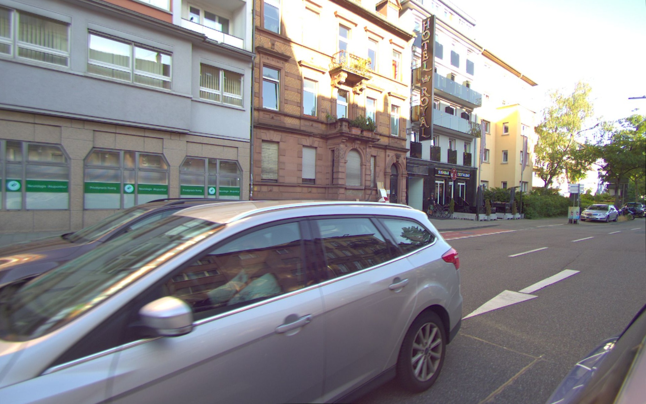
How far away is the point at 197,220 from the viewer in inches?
82.0

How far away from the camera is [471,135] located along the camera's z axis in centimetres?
3079

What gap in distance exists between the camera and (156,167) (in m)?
14.5

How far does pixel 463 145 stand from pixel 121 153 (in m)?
27.1

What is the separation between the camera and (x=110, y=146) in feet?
42.5

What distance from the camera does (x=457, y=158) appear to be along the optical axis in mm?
29557

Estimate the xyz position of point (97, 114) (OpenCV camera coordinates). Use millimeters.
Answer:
(-8159, -2964, 12307)

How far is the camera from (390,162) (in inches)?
924

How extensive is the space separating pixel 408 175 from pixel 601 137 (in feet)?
81.0

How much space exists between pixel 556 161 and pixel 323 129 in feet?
89.7

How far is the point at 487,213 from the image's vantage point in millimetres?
24091

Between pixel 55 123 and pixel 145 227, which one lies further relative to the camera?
pixel 55 123

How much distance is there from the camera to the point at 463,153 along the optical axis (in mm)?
30263

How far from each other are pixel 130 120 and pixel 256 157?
19.3ft

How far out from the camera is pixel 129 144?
13.4 meters

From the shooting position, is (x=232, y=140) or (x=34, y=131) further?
(x=232, y=140)

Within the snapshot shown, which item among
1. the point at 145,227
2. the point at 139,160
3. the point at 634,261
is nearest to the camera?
the point at 145,227

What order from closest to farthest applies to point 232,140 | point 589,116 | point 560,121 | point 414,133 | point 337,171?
point 232,140 → point 337,171 → point 414,133 → point 560,121 → point 589,116

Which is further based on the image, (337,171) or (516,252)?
(337,171)

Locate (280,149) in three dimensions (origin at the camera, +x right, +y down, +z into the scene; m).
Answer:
(-2.04, -2.52, 17.96)

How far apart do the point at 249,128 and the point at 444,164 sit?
1825 cm

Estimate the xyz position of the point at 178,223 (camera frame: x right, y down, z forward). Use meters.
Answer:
(-0.89, 0.15, 2.11)

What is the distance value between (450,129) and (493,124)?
8.85 metres
